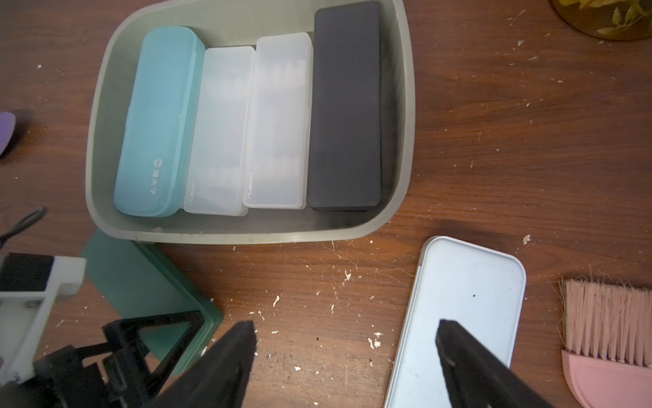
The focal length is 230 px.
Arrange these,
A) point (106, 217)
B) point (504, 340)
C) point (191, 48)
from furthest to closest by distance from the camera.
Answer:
1. point (191, 48)
2. point (106, 217)
3. point (504, 340)

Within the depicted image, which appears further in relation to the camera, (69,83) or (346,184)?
(69,83)

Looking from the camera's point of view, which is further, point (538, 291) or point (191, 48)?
point (191, 48)

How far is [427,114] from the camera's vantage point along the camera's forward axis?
0.882 ft

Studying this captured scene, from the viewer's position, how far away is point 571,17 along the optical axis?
0.820 feet

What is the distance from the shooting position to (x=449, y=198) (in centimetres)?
25.2

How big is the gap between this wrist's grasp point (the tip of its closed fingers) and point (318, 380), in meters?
0.197

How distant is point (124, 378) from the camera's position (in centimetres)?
17.3

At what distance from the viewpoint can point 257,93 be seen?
0.282m

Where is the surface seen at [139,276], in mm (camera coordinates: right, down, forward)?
(-231, 80, 272)

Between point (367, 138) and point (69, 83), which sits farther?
point (69, 83)

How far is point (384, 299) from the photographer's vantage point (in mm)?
247

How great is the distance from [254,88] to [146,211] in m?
0.184

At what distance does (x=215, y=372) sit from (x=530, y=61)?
0.376m

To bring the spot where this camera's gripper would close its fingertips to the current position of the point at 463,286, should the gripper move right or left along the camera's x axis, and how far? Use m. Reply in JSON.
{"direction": "right", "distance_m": 0.119}

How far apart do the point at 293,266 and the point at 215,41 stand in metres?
0.288

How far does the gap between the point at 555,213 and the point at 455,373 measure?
0.793 feet

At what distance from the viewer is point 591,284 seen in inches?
8.30

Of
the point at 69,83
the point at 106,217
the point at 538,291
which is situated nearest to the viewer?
the point at 538,291

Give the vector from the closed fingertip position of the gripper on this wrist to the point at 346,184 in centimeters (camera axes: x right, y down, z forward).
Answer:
(1.2, -6.9, 12.6)

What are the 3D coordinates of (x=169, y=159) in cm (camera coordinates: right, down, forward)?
(-19.0, -4.9, 26.6)

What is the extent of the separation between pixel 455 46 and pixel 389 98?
0.398 feet

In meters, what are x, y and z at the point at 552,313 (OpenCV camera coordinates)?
(0.212, 0.098, 0.221)

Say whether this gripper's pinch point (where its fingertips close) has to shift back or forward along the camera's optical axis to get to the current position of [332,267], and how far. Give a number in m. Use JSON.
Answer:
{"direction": "forward", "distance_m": 0.166}

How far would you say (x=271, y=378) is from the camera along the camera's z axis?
10.03 inches

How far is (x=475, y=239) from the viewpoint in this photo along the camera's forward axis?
242mm

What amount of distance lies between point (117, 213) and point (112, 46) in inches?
7.57
